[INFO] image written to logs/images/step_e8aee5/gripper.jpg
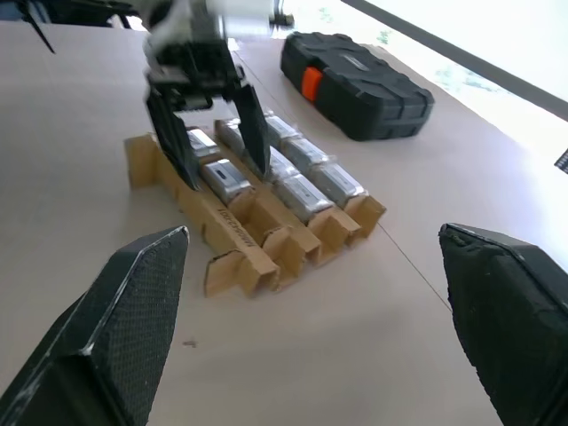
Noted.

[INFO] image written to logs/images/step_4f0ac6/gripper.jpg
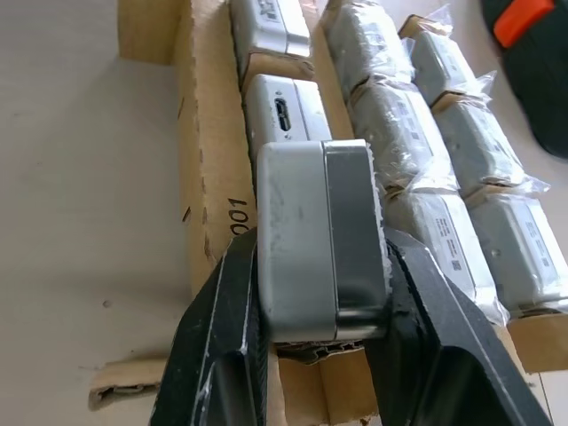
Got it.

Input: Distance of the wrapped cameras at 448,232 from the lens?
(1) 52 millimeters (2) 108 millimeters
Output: 2
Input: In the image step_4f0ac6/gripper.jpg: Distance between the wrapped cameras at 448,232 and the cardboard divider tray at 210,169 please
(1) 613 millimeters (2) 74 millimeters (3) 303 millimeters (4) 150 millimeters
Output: 2
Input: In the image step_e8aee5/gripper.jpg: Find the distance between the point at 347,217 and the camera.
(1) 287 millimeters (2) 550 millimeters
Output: 1
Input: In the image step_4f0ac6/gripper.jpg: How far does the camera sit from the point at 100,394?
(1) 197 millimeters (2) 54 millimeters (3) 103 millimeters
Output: 3
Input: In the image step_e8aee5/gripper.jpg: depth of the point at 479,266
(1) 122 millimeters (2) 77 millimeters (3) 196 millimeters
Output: 2
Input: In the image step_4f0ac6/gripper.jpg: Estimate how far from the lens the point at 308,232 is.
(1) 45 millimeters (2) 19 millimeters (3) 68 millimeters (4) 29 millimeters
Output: 3
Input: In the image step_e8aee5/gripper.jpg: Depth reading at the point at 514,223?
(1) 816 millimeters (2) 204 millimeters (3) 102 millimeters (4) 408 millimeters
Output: 4
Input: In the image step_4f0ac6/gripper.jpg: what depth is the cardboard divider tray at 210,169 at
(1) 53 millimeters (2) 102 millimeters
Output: 2
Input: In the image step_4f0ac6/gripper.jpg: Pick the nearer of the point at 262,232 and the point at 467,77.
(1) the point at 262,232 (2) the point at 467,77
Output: 1
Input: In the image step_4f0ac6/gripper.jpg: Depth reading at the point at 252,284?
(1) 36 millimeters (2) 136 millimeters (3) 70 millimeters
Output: 3
